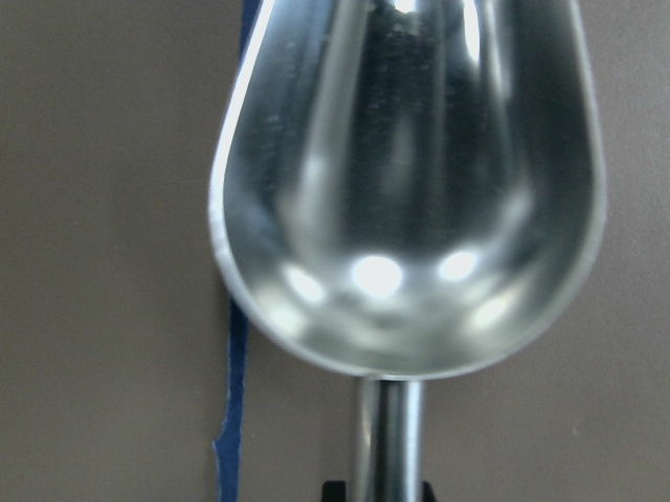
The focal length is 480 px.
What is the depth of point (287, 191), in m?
0.14
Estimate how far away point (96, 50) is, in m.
0.16
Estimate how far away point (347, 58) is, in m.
0.14
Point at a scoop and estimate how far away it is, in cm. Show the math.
Position in the image: (408, 187)
Endpoints: (215, 251), (596, 251)
Apparent size = 596 - 215 = 381 px
Physical size ≈ 11.9 cm
Depth = focal length * physical size / apparent size = 480 * 11.9 / 381 = 15.0 cm
